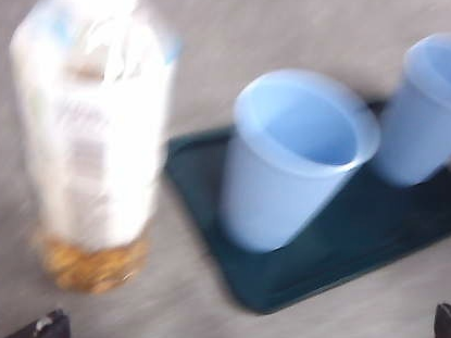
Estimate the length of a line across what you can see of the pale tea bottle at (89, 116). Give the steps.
True span ≈ 6.2 cm
Edges: (21, 116), (167, 116)
Span in the image = 167 - 21 = 146 px
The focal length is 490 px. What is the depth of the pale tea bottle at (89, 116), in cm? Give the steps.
Depth = focal length · true span / span in the image = 490 · 6.2 / 146 = 20.8 cm
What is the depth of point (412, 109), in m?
0.380
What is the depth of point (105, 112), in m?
0.191
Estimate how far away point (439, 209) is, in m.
0.434
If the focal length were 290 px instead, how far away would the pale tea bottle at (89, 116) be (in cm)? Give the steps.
Depth = focal length · true span / span in the image = 290 · 6.2 / 146 = 12.3 cm
